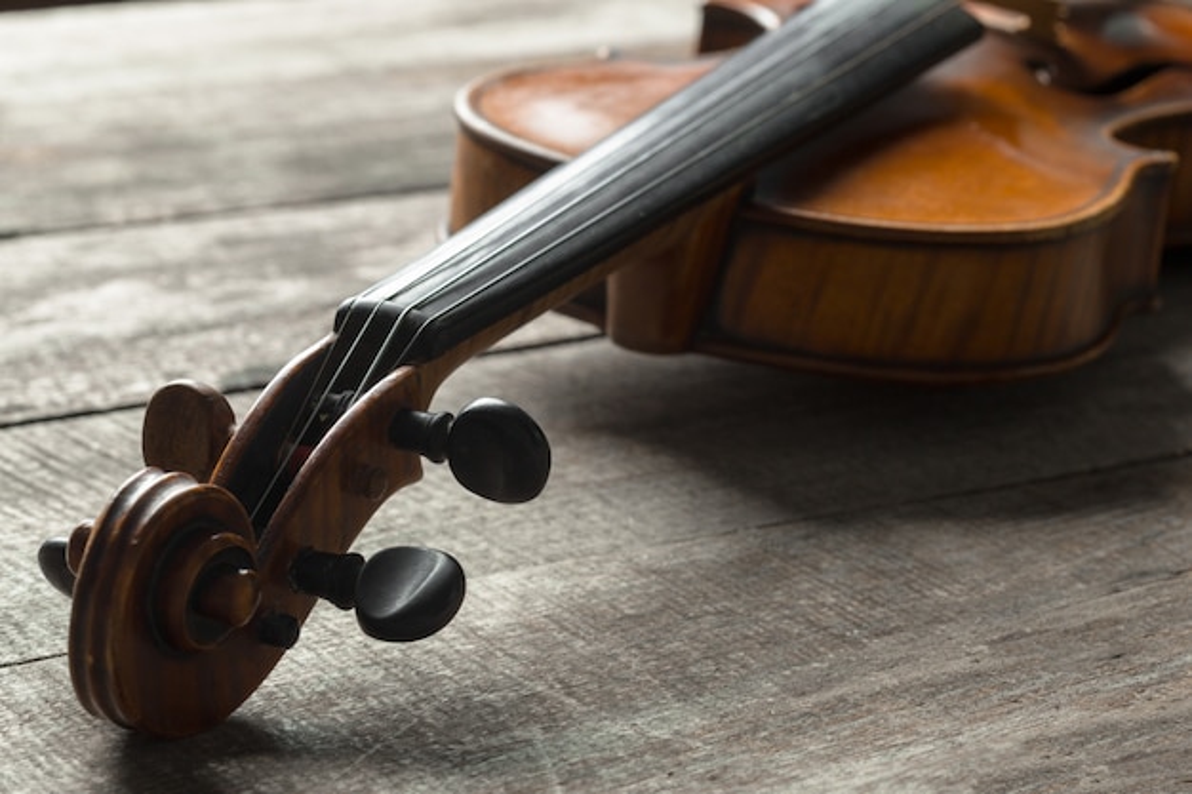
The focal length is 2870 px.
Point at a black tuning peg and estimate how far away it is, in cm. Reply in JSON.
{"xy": [387, 589], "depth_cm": 64.5}
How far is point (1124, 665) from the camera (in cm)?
72.8
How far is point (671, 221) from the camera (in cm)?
80.6
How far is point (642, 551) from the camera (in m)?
0.784
